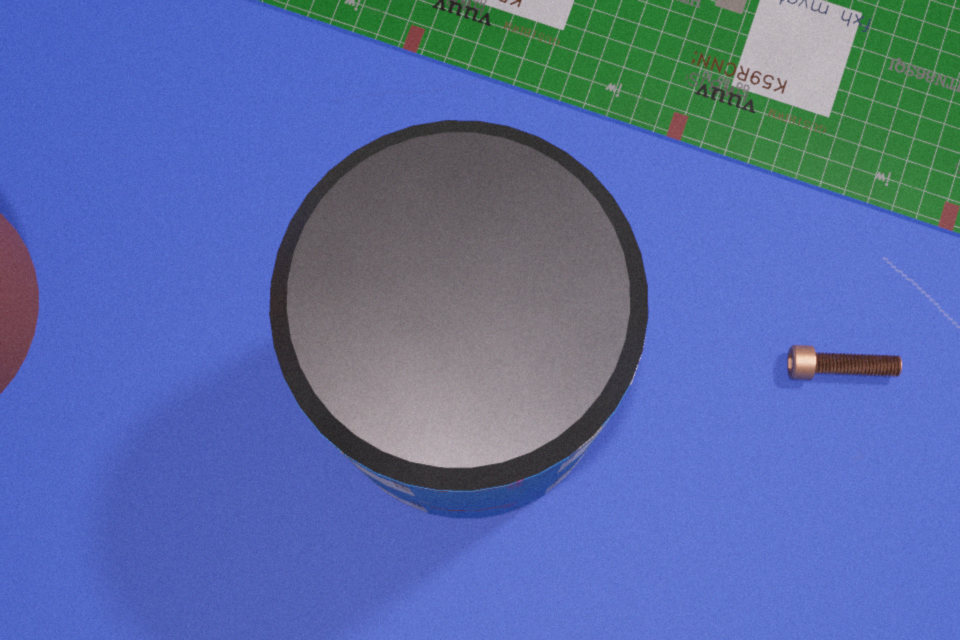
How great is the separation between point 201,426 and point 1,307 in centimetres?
6.0

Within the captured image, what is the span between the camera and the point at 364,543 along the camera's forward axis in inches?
13.97

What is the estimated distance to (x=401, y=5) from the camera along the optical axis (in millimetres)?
1191

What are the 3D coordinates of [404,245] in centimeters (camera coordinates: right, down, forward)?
(-1.5, -1.4, 25.7)

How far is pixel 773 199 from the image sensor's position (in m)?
0.373

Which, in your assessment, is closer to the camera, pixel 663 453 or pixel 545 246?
pixel 545 246

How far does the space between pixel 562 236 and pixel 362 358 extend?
0.045m

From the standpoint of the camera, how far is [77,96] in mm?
380

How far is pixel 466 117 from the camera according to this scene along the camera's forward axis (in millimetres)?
378

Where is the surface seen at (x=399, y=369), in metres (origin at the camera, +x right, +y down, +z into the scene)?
(-0.015, 0.009, 0.253)

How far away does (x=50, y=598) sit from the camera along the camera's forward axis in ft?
1.156

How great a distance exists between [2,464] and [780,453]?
0.210 metres

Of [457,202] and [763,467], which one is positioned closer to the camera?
[457,202]

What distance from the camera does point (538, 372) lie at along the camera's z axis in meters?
0.252

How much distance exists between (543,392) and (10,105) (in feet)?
0.683

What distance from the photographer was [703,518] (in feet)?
1.167
